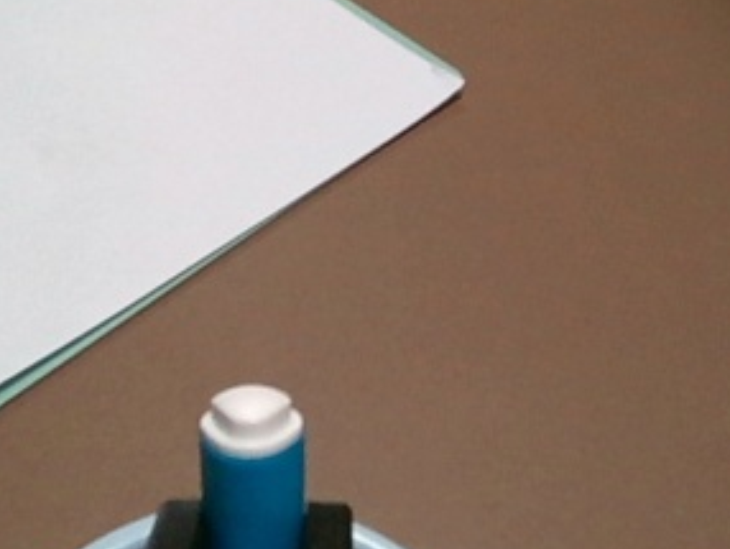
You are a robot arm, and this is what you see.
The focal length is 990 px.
| the surface at [82, 453] to the surface at [72, 494] straight line | 13 mm |
| the surface at [657, 532] to the surface at [534, 65] straight line | 201 mm |
| the surface at [718, 374] to the surface at [631, 190] straight line | 80 mm |
| the surface at [657, 532] depth (from camera) | 281 mm |
